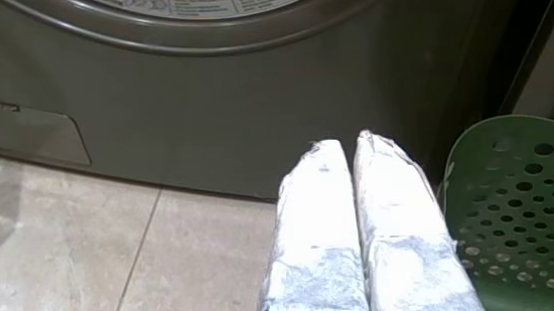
- Which of the surface at <350, 2> and the surface at <210, 287> is at the front, depth-wise?
A. the surface at <350, 2> B. the surface at <210, 287>
- A. the surface at <350, 2>
- Which of the surface at <348, 55> and the surface at <45, 255> is at the front, depth-wise?
A. the surface at <45, 255> B. the surface at <348, 55>
- B. the surface at <348, 55>
- Which of the surface at <162, 271> and the surface at <552, 171> is at the front, depth-wise?
A. the surface at <552, 171> B. the surface at <162, 271>
- A. the surface at <552, 171>
- Estimate the distance between the camera and the surface at <376, 51>.
A. 127.7 centimeters B. 64.1 centimeters
- B. 64.1 centimeters
- How much is the distance from the surface at <348, 55> to the surface at <210, 287>?
A. 67.7 centimeters B. 124.2 centimeters C. 36.9 centimeters
- C. 36.9 centimeters
- How long would a straight line from the surface at <376, 51> to the surface at <45, 255> be?
A. 15.9 centimeters B. 93.7 centimeters C. 51.9 centimeters D. 28.8 centimeters
- C. 51.9 centimeters
